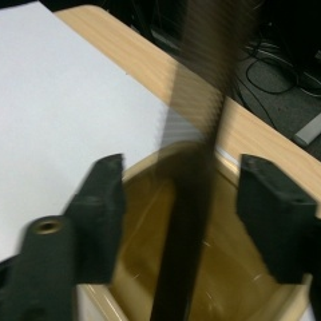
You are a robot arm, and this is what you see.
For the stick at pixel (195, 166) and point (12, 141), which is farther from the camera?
Point (12, 141)

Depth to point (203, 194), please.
~9.7 cm

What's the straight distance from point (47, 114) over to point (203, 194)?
~23.2 cm

